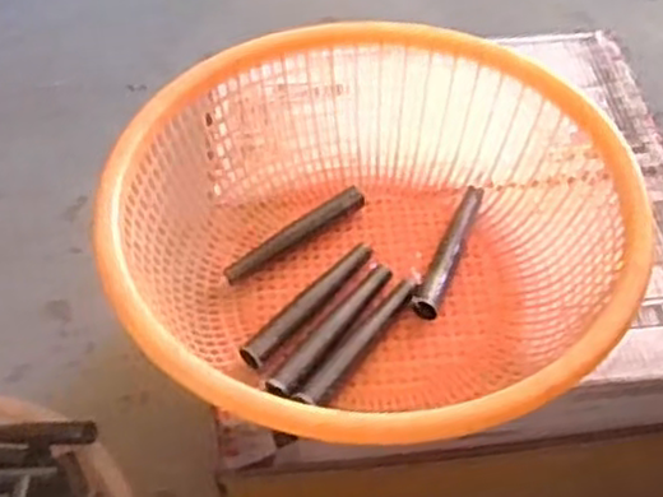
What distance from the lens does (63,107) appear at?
1.333 m

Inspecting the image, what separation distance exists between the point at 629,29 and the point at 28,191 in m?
0.952

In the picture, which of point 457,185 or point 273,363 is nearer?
point 273,363

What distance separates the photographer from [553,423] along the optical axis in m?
0.714

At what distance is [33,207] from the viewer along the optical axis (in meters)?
1.211

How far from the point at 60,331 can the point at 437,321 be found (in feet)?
1.846

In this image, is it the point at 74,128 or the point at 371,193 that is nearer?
the point at 371,193

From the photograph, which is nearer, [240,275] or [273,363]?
[273,363]

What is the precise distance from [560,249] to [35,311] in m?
0.678

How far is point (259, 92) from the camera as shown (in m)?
0.815

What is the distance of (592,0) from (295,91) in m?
0.858

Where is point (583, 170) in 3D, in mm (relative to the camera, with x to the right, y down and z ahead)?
(210, -65, 734)

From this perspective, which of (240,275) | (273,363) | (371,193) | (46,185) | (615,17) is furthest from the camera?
(615,17)

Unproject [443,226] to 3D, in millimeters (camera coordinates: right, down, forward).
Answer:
(101, -20, 801)

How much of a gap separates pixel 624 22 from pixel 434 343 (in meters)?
0.923

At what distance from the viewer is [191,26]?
1435 millimetres

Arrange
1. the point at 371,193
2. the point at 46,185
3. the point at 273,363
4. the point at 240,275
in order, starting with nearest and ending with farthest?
the point at 273,363 → the point at 240,275 → the point at 371,193 → the point at 46,185

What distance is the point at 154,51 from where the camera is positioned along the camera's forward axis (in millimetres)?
1395

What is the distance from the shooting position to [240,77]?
0.793 m

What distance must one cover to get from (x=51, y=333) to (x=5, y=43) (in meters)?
0.570

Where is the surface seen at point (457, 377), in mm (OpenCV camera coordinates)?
(100, 103, 708)

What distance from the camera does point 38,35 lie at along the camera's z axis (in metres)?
1.454

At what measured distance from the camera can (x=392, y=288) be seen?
747mm
